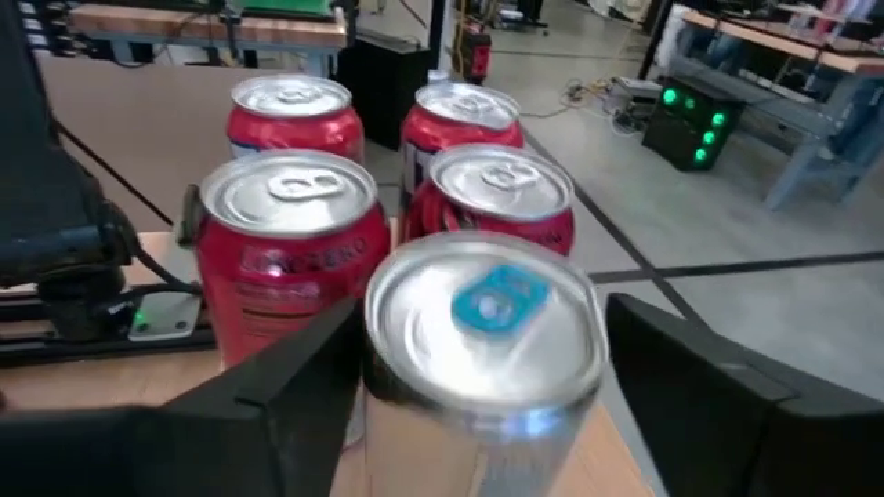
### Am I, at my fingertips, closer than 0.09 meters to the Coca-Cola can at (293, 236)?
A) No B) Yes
B

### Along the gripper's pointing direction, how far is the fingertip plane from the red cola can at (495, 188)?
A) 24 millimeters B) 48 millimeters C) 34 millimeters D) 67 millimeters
D

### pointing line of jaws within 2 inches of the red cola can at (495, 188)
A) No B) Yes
B

